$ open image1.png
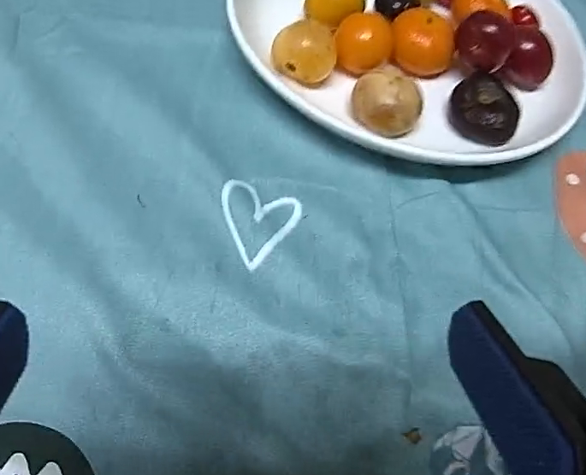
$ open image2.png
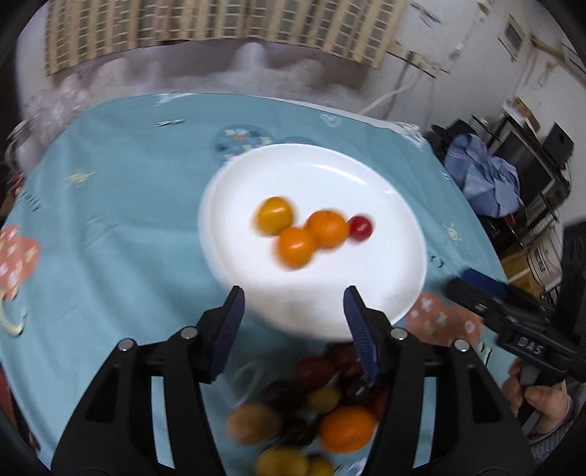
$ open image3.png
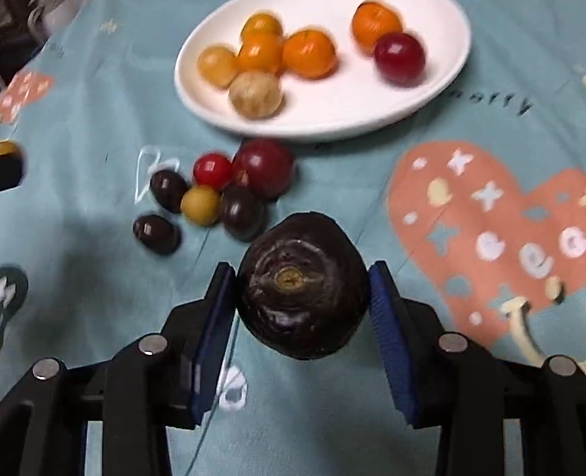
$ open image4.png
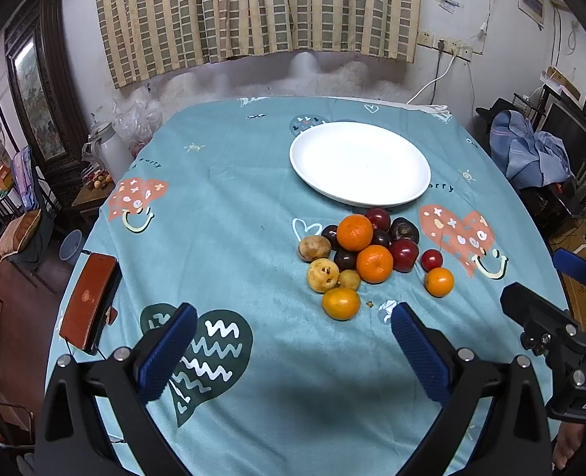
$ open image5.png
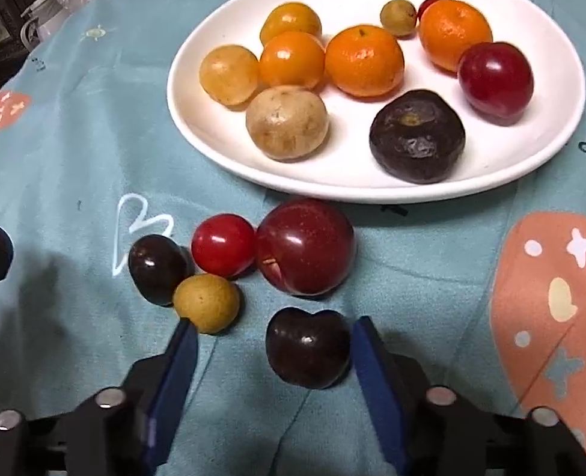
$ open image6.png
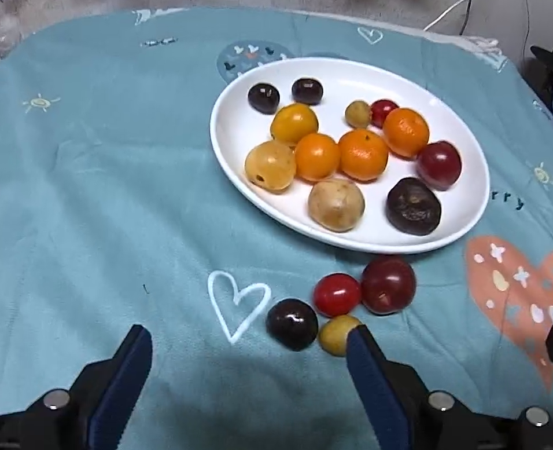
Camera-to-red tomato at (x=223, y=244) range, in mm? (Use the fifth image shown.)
149
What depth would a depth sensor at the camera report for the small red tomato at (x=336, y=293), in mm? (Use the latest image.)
214
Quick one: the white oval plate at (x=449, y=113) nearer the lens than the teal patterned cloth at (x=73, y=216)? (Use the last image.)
Nope.
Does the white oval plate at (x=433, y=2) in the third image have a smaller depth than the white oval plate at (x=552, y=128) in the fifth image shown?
Nope.
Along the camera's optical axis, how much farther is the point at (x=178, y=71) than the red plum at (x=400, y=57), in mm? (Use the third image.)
50
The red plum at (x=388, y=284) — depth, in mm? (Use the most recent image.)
213
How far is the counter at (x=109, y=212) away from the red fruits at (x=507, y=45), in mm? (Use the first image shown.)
252
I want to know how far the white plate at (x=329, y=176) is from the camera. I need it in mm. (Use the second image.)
303
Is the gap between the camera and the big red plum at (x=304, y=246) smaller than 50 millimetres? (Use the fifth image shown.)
Nope.
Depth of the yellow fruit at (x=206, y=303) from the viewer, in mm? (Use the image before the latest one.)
140
